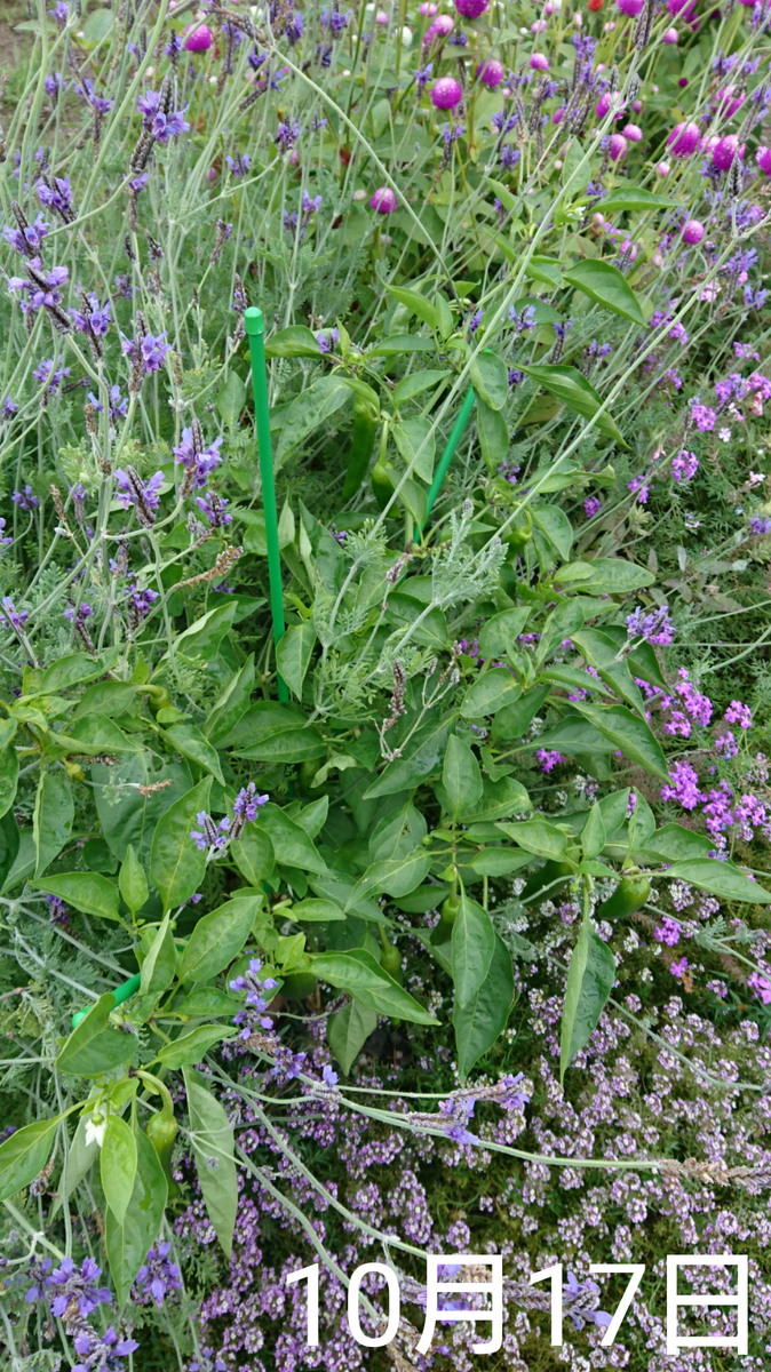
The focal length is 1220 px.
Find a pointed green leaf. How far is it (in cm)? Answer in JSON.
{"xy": [575, 396], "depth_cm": 84.1}
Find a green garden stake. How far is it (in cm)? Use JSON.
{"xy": [267, 473], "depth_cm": 75.1}
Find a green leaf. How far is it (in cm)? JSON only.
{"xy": [213, 1158], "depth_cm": 67.4}
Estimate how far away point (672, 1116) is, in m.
0.95
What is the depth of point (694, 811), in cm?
110.4
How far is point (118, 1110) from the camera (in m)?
0.66
